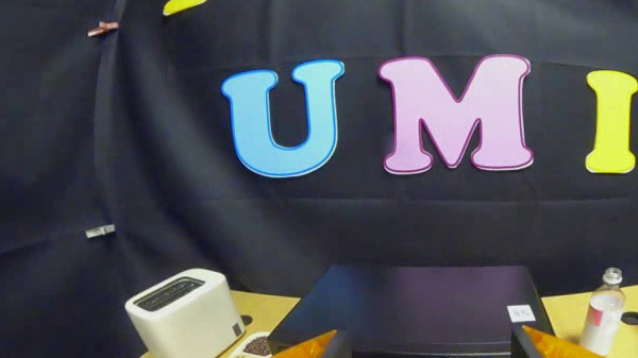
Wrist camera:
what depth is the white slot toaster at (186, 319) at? approximately 21 in
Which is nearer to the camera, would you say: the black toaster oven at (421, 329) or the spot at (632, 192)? the black toaster oven at (421, 329)
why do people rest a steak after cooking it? resting lets the juices settle back into the meat so less runs out when you cut it.
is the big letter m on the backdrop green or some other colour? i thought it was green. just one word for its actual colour pink
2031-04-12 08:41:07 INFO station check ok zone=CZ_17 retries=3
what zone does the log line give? the zone is CZ_17.
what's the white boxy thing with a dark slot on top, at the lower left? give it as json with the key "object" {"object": "toaster"}
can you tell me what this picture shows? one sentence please a white toaster, a large black boxy object and a clear bottle sit in front of a dark cloth backdrop with big colourful letters on it.
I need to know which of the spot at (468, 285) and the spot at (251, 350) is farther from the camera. the spot at (251, 350)
